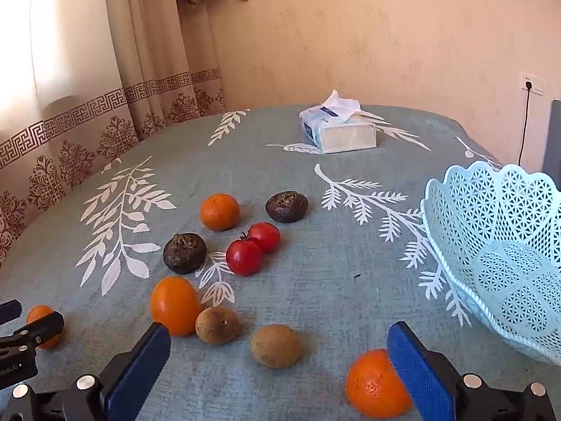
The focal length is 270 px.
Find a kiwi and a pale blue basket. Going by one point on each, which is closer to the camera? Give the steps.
Kiwi: pixel (275, 345), depth: about 14.4 cm
Pale blue basket: pixel (503, 234), depth: about 19.3 cm
Comparison: 14.4 < 19.3
Closer to the camera: kiwi
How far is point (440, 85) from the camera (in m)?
0.858
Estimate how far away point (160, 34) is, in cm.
61.9
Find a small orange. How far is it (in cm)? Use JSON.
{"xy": [377, 392], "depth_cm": 11.0}
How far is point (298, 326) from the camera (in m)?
0.175
